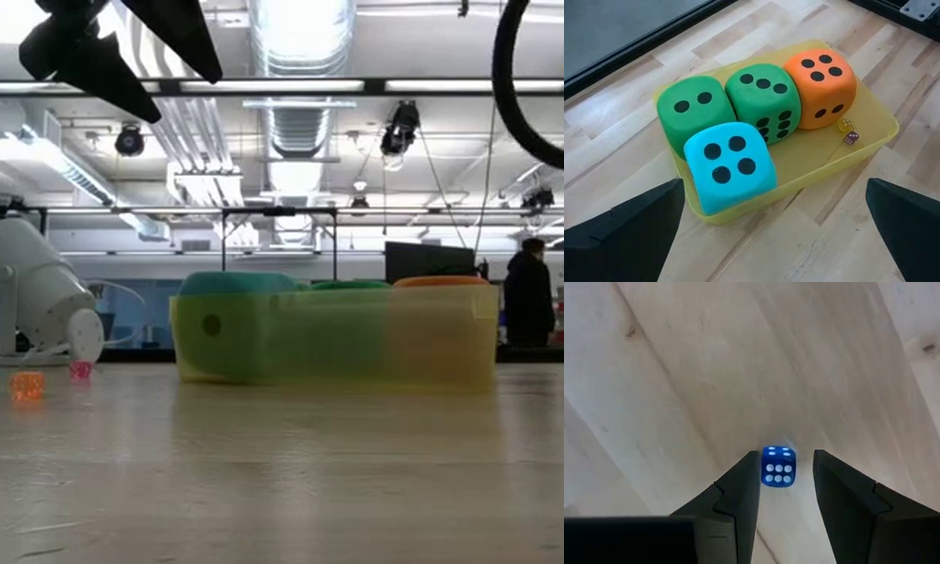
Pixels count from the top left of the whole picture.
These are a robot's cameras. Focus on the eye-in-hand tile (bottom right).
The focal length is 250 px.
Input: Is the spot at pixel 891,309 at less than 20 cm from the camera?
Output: Yes.
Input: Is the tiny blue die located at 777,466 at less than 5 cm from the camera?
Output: No.
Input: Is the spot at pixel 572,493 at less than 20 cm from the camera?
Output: Yes.
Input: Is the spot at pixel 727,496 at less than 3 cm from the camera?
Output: No.
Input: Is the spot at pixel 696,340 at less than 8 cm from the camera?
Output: No.
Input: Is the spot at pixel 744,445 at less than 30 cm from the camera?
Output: Yes.
